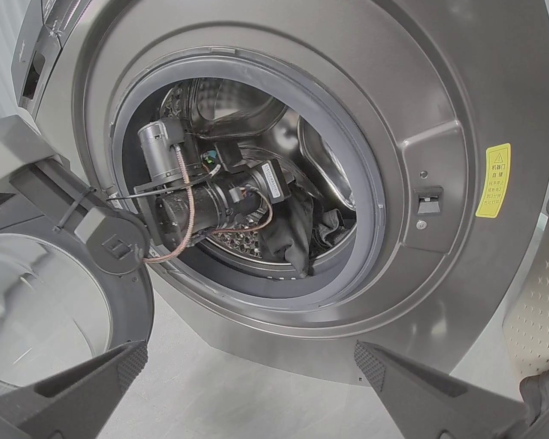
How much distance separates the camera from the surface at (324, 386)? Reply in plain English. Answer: The depth of the surface at (324, 386) is 43.7 cm.
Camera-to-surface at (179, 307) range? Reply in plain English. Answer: The depth of the surface at (179, 307) is 45.5 cm.
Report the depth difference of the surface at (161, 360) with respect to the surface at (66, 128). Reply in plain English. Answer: The depth gap between the surface at (66, 128) and the farther surface at (161, 360) is 38.6 cm.
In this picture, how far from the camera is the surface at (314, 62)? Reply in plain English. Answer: Relative to the camera, the surface at (314, 62) sits at a depth of 12.4 cm.
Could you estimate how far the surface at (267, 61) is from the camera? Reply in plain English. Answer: As far as I can tell, the surface at (267, 61) is 12.9 cm from the camera.
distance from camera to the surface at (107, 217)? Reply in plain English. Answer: Along the camera's viewing axis, the surface at (107, 217) is 15.7 cm out.
